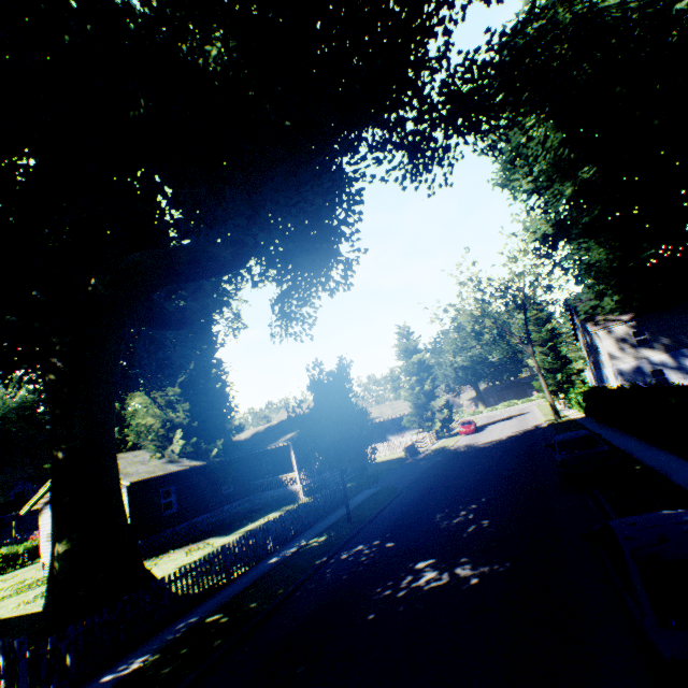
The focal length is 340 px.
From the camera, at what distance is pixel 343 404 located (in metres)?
16.3

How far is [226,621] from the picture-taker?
925 centimetres

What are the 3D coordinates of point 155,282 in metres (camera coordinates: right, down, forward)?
(-7.37, -2.41, 13.44)

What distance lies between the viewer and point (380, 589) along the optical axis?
8.98 metres

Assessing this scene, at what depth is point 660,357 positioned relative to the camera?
28.4 m

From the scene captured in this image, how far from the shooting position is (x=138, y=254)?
42.8 ft

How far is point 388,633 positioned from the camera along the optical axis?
23.1 feet

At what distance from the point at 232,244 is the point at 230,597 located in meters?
12.9

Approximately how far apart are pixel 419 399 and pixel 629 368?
22.0 m

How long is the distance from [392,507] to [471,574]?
28.7ft

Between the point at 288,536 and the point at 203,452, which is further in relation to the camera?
the point at 203,452

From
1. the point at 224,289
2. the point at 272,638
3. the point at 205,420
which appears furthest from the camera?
the point at 205,420

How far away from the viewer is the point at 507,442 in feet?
90.4

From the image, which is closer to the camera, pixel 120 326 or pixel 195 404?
pixel 120 326

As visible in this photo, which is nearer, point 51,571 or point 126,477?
point 51,571

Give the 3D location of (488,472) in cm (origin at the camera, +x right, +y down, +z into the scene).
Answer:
(794, 705, 1889)

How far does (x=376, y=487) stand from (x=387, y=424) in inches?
1110

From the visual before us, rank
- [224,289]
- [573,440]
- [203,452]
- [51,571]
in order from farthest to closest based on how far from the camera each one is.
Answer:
1. [203,452]
2. [224,289]
3. [573,440]
4. [51,571]

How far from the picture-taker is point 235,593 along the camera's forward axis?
36.2 ft

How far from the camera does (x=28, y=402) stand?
79438 millimetres

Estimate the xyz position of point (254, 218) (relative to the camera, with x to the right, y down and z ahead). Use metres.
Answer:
(-3.98, -5.55, 15.26)

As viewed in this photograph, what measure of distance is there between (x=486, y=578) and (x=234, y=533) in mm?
16975

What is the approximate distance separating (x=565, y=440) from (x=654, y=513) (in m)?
9.26
